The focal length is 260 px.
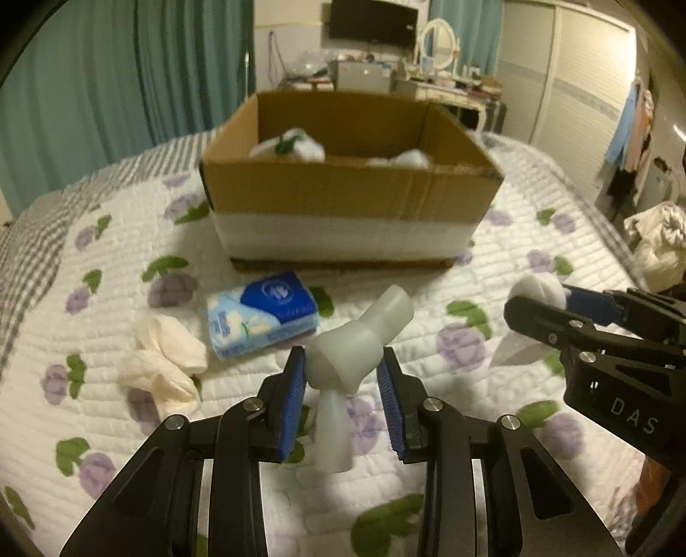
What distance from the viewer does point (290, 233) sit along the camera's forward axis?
0.598ft

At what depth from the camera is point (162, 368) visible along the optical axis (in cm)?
12.2

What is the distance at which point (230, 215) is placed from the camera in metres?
0.166

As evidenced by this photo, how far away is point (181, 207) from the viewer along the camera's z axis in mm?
262

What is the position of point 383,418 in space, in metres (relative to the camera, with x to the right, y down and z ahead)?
(0.028, 0.083, 0.152)

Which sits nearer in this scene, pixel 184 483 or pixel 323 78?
pixel 184 483

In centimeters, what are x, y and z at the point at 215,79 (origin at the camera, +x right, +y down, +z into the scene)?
(-95.0, -159.5, 137.8)

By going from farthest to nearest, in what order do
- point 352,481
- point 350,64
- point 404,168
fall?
point 350,64 > point 404,168 > point 352,481

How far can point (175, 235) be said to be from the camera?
9.36 inches

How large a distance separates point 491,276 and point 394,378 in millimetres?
198

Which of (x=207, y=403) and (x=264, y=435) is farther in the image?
(x=207, y=403)

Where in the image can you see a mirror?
(433, 47)

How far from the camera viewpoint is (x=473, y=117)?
1.776 m

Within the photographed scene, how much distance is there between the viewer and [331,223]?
7.00 inches

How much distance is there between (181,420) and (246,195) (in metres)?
0.135

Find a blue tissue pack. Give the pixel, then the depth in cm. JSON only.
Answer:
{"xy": [262, 313], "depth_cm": 16.3}

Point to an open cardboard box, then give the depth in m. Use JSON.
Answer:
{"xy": [352, 202], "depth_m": 0.164}

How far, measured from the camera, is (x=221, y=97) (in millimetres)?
1517

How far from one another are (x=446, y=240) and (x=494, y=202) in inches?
7.58

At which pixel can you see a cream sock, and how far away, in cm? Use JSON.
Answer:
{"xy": [165, 364], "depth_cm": 12.6}

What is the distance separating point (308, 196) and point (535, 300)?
0.149 metres
